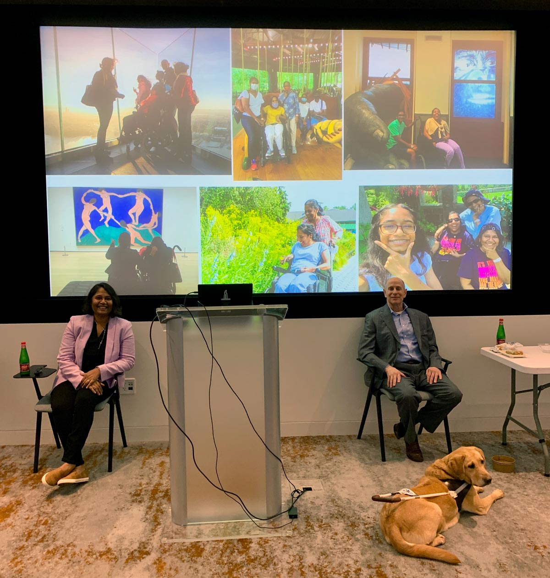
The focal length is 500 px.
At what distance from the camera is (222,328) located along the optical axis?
2.45 metres

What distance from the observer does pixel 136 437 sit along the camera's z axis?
3.79 metres

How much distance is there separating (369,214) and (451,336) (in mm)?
1150

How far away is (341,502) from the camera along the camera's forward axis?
9.29 ft

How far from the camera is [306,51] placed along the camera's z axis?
12.3 ft

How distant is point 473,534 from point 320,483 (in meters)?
0.91

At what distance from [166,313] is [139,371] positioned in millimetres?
1591

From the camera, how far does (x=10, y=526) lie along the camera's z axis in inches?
103

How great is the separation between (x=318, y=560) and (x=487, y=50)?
3.74 m

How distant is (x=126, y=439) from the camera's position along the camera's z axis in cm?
379

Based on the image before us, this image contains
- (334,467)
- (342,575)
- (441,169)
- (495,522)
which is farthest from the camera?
(441,169)

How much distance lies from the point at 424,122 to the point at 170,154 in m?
1.96

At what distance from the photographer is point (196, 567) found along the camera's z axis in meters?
2.26

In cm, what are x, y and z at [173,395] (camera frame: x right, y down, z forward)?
(-50, 52, 244)

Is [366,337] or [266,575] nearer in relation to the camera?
[266,575]

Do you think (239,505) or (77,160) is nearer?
(239,505)

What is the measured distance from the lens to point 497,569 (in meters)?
2.22

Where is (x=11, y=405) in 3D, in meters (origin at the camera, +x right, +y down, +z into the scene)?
(-1.99, 0.88, 3.76)

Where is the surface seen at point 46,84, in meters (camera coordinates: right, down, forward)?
(-1.68, -1.50, 3.65)

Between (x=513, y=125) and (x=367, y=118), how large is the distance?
1153 millimetres

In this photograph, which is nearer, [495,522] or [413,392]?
[495,522]

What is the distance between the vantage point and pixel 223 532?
2.47m

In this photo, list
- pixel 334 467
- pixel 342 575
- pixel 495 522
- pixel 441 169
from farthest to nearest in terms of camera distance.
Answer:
pixel 441 169
pixel 334 467
pixel 495 522
pixel 342 575
